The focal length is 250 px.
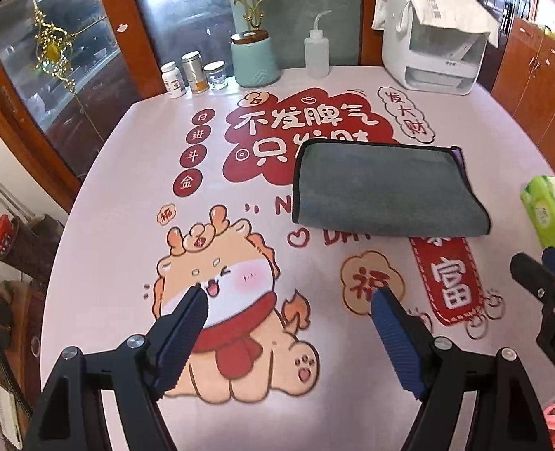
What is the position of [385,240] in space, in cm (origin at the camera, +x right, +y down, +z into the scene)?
(14.4, 2.1, 31.9)

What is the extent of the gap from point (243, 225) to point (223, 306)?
4.66 inches

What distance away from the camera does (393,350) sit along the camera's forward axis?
0.283 ft

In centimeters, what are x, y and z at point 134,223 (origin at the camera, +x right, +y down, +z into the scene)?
(-24.7, -0.3, 38.8)

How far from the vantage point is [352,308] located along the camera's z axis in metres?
0.280

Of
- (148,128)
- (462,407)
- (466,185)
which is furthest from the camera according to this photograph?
(148,128)

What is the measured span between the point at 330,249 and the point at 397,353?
0.243 metres

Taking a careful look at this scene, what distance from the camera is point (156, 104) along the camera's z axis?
0.616 metres

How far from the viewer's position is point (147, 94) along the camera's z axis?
2.119 ft

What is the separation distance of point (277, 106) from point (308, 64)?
0.177 meters

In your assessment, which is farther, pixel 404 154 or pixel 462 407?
pixel 404 154

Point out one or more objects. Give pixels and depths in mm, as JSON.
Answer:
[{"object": "printed pink table", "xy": [123, 192], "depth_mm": 433}, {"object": "grey towel", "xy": [383, 188], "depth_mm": 352}]

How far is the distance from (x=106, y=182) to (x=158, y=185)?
160mm

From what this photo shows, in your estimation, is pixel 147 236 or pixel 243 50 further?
pixel 243 50

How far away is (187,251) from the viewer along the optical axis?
347mm

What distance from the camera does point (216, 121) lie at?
508mm

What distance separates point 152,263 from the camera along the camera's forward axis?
34.3 cm

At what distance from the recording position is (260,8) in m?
0.492
